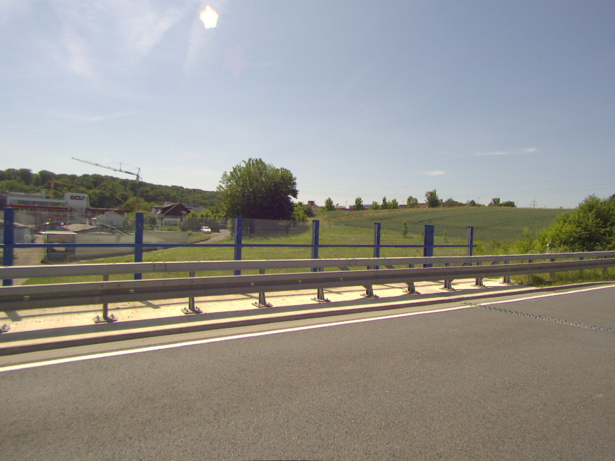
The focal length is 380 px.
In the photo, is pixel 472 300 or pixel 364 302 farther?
pixel 472 300

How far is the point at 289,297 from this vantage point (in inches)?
296

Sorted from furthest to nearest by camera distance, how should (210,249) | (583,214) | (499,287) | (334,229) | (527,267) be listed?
(334,229), (210,249), (583,214), (527,267), (499,287)

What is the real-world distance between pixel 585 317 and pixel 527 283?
384cm

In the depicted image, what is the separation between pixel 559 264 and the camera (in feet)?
41.5

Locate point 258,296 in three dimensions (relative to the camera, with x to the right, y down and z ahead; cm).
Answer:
(-93, 118, 707)

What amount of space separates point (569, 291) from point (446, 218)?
236ft

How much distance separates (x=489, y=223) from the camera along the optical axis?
70.2 meters

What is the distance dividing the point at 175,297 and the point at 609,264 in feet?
54.5

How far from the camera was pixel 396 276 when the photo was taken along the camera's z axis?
337 inches

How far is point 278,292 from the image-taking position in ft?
25.7

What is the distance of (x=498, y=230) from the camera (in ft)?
209

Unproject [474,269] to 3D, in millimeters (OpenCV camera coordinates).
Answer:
(4359, 995, 10135)

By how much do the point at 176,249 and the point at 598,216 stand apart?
6050 centimetres

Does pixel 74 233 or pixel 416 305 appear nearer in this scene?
pixel 416 305

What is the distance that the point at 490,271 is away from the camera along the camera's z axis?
1058 cm

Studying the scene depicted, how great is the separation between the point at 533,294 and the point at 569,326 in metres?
3.35

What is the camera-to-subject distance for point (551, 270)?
13.0 metres

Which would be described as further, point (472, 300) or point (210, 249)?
point (210, 249)

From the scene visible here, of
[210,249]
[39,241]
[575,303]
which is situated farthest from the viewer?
[210,249]

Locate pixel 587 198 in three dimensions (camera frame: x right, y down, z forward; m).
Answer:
(31.68, -3.56, 44.77)

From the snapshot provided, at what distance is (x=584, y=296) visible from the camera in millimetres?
9499

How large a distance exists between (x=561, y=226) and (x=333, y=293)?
44723 mm
